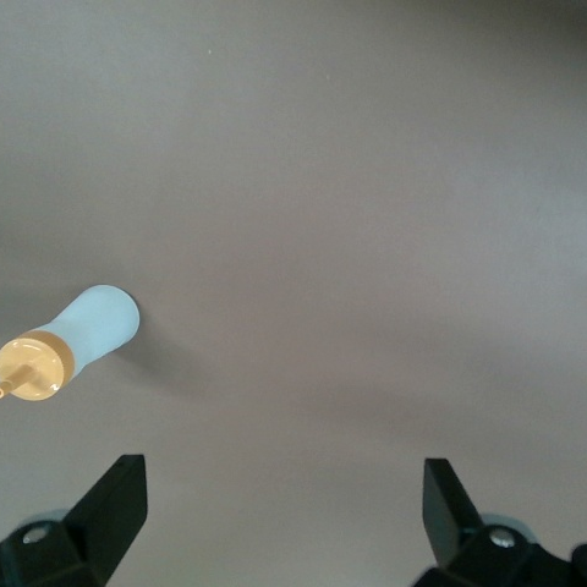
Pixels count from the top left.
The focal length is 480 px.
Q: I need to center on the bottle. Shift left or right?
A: Left.
